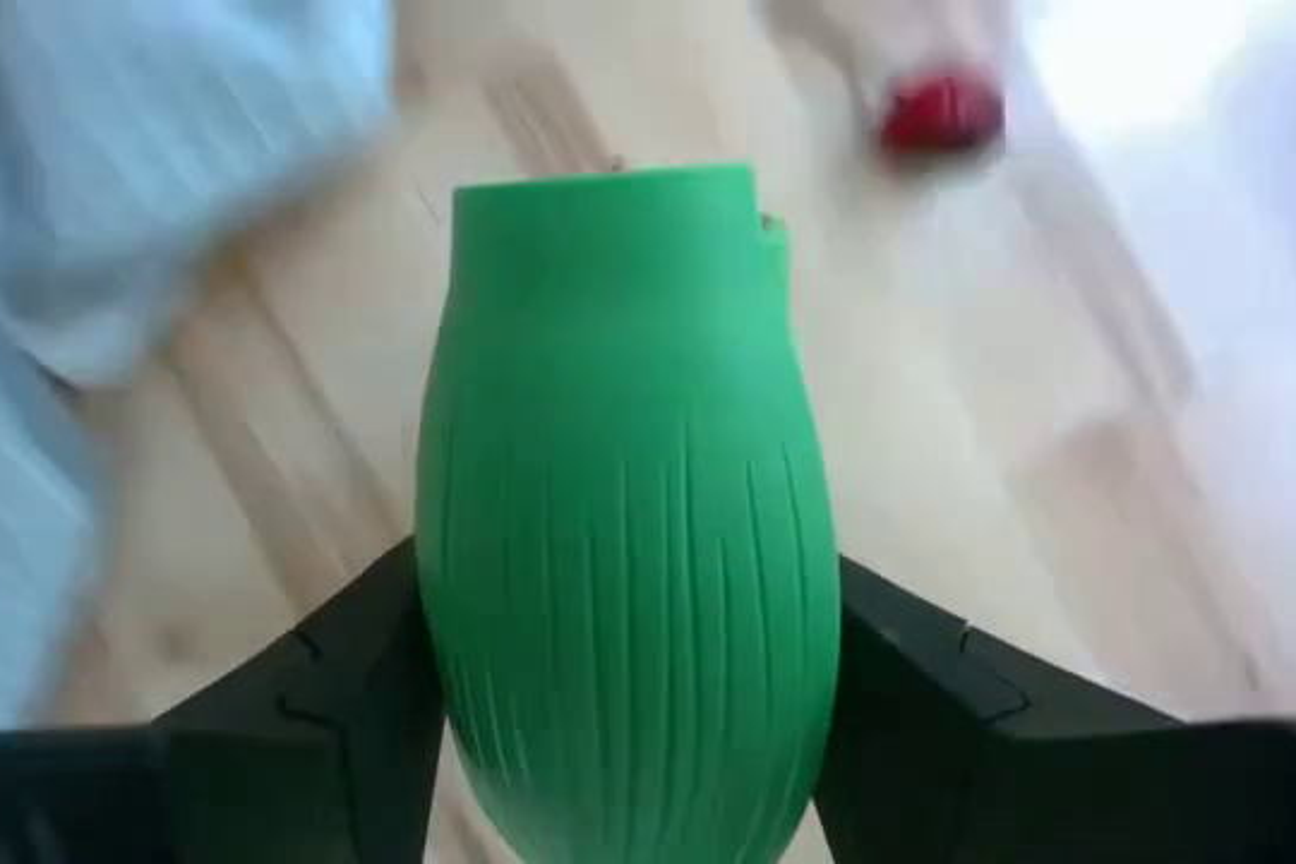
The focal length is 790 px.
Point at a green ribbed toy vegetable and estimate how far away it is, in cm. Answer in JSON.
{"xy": [627, 543], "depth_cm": 6.9}
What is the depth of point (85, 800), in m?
0.034
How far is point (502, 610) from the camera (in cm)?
7.4
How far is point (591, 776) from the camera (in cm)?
7.4
